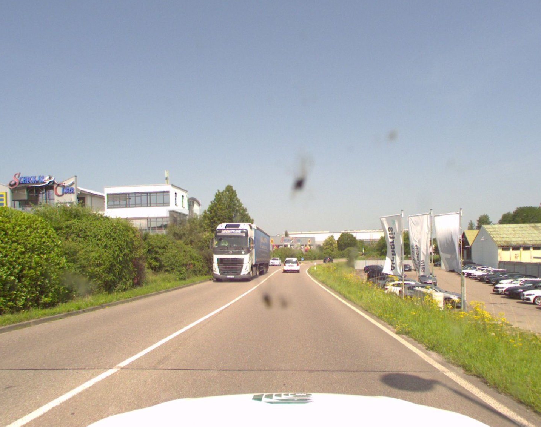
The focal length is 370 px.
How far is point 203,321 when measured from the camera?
8.66 meters

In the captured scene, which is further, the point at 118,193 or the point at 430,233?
the point at 118,193

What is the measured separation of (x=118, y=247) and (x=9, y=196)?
60.4 m

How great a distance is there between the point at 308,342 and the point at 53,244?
895 cm

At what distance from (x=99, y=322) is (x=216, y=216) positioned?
38712 mm

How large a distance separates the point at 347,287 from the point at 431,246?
306 inches

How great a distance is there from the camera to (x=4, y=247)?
31.2ft

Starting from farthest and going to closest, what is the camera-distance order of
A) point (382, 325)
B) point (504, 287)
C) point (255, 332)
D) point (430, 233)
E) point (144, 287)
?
point (504, 287) > point (430, 233) > point (144, 287) > point (382, 325) > point (255, 332)

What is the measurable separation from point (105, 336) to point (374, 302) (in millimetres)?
6944

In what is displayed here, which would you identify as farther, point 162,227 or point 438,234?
point 162,227

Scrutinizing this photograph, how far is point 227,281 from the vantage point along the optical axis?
2446 cm

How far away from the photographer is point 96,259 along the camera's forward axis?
1348cm

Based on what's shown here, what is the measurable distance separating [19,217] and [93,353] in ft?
21.2

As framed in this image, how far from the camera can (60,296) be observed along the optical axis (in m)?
11.1

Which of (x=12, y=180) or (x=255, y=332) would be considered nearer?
(x=255, y=332)

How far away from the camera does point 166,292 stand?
55.8 ft

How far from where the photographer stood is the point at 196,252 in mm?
27606

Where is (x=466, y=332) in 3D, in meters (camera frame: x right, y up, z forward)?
(3.26, -1.95, 5.83)

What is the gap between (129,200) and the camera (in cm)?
6309

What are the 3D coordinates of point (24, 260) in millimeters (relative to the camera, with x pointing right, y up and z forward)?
(-6599, -1281, 9863)

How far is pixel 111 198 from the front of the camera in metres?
62.6

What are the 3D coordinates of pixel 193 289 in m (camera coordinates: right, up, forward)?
(-4.00, -3.95, 18.85)

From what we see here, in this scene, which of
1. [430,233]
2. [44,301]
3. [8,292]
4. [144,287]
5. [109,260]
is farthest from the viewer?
[430,233]
